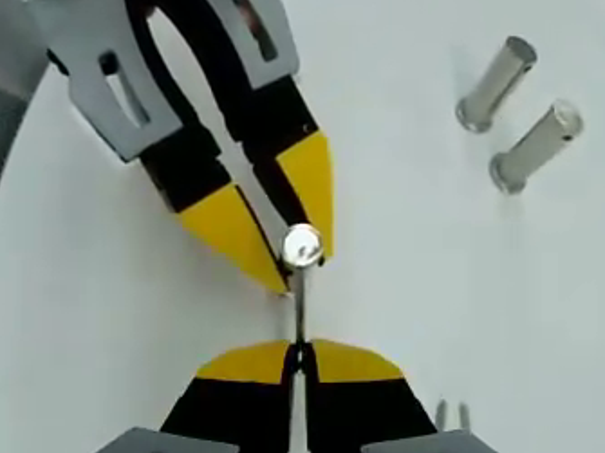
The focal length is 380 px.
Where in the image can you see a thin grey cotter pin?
(300,313)

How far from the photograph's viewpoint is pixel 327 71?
0.217m

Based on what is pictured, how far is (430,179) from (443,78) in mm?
77

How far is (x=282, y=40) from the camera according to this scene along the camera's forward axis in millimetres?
120

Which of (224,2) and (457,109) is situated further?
(457,109)

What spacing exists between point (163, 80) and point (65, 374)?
0.146 meters

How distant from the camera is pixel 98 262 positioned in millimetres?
170

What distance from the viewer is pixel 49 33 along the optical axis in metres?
0.085

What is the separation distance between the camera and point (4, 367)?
0.477 feet

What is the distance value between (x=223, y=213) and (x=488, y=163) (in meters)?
0.165

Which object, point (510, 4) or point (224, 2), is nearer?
point (224, 2)

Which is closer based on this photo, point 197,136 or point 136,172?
point 197,136

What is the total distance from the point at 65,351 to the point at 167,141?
0.125m

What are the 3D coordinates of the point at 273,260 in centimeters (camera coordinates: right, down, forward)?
(-1.0, 1.2, 12.8)

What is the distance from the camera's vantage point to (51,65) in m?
0.205

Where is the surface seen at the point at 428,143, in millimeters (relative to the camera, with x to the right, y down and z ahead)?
(73, -46, 207)

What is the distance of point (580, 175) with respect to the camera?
0.211m

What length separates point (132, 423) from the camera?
14.8 centimetres
